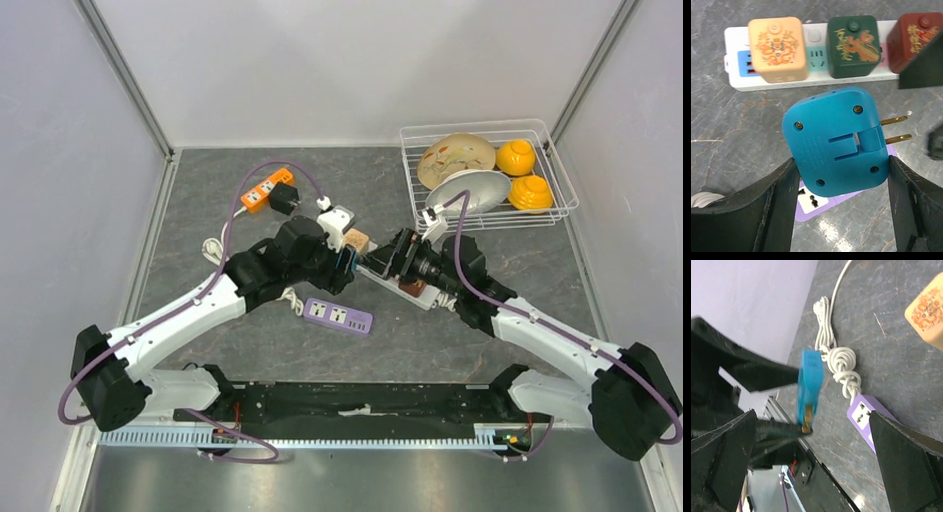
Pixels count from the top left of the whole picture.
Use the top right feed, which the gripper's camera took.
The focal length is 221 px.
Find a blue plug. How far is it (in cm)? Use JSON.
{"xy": [833, 141], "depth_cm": 13.0}
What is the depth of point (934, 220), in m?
0.071
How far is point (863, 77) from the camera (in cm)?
30.0
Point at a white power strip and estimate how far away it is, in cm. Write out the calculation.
Pixel: (734, 71)
Endpoints: (809, 23), (812, 85)
Size in pixels = √((812 - 809)² + (85 - 23)²) = 62 px
True size ≈ 8.2 cm
Depth = focal length · true size / size in pixels = 221 · 8.2 / 62 = 29.2 cm
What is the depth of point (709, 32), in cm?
30.3
